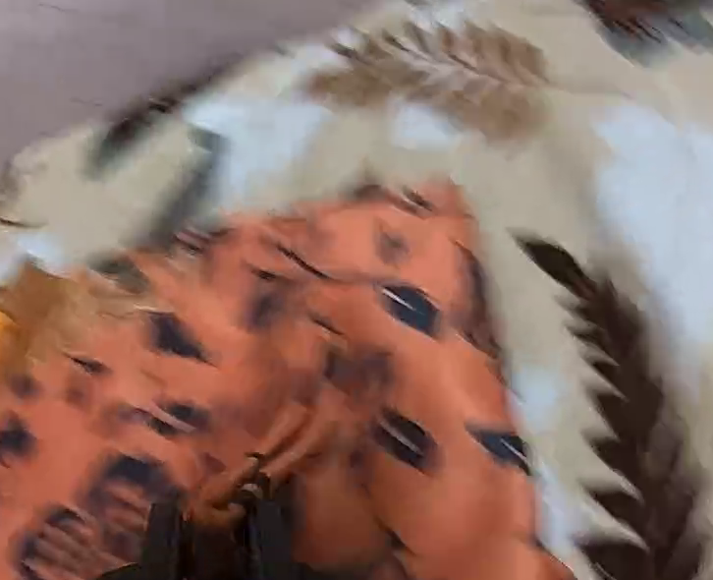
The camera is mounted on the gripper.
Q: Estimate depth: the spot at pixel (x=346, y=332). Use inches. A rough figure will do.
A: Roughly 7 inches.
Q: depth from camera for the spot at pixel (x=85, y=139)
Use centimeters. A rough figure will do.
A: Roughly 35 centimeters.
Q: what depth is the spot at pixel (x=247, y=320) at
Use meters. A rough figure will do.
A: Roughly 0.20 meters.
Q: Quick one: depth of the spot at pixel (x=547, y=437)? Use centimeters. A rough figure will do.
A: Roughly 17 centimeters.
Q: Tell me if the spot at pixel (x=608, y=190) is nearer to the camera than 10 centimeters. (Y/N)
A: N.
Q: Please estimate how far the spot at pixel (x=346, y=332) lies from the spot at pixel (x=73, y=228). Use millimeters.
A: Roughly 183 millimeters.
